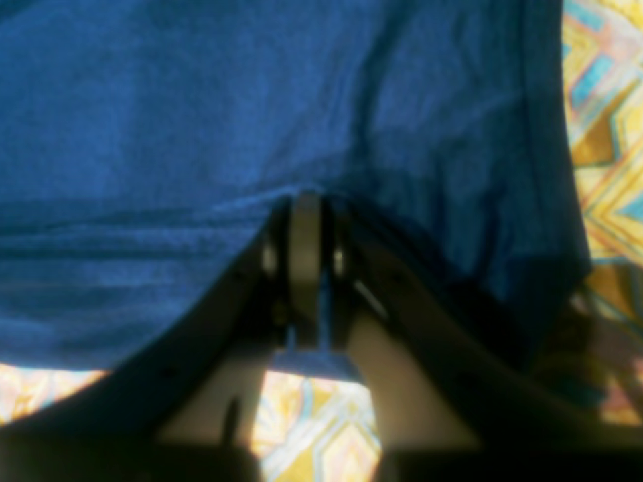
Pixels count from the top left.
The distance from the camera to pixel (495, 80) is 15.8 centimetres.
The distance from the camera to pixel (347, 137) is 17.7 centimetres.
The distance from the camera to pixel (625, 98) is 14.4 centimetres.
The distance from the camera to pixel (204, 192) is 20.0 centimetres.
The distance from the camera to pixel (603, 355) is 13.8 centimetres.
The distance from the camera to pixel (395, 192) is 16.6 centimetres.
